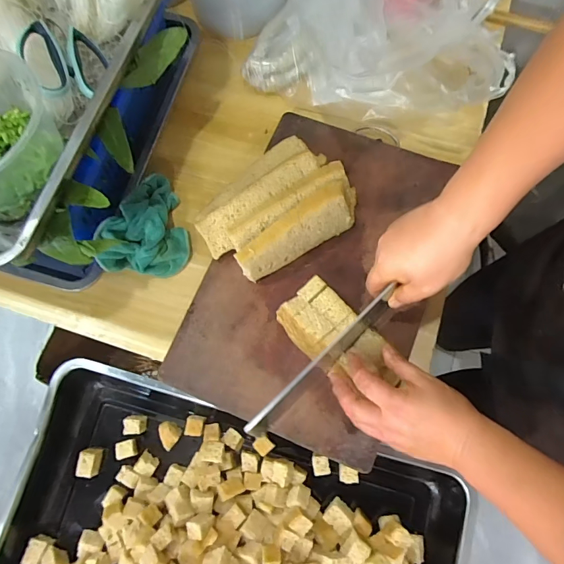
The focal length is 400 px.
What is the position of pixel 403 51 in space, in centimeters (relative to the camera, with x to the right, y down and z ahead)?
(15.7, -29.8, 51.5)

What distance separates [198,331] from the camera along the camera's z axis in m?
0.542

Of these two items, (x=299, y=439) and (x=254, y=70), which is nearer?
(x=299, y=439)

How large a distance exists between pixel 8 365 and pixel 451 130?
1431 millimetres

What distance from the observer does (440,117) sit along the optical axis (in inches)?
25.87

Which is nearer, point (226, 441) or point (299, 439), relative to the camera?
point (299, 439)

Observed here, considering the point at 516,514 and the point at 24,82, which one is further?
the point at 24,82

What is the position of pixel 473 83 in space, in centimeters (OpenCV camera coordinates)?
(28.1, -29.1, 58.5)

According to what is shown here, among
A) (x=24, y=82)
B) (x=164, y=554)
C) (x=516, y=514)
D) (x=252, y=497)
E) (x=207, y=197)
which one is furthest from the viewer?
(x=207, y=197)

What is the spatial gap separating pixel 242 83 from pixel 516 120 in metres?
0.493

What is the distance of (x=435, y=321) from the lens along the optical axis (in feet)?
1.853

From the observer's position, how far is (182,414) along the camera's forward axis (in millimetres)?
619

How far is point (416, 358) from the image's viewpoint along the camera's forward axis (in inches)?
22.33

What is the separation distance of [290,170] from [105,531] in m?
0.561

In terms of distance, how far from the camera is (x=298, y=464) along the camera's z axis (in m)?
0.580

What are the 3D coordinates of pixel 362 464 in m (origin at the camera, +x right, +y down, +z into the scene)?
(0.098, 0.224, 0.490)

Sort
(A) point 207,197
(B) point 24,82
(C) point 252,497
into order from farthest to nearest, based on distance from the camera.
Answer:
(A) point 207,197, (C) point 252,497, (B) point 24,82

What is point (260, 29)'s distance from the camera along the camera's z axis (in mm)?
712

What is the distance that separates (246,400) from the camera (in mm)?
514

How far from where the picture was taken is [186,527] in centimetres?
52.6

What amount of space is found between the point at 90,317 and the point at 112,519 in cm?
27.8

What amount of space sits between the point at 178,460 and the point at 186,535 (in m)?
0.114

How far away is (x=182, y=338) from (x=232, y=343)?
0.069m
